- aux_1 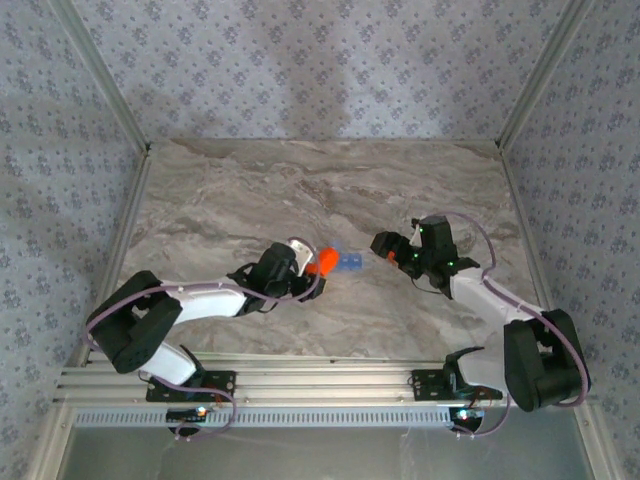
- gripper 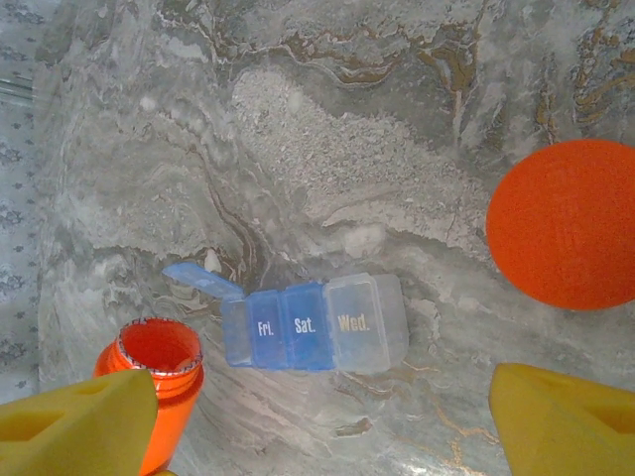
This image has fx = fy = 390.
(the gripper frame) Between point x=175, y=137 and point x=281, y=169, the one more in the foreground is point x=281, y=169.
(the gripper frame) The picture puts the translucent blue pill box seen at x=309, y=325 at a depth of 17.9cm.
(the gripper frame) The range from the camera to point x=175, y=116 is 31.7cm.
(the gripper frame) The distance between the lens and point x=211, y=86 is 28.0cm.
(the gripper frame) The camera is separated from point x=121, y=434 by 7.9cm.
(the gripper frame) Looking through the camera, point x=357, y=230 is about 19.0cm away.
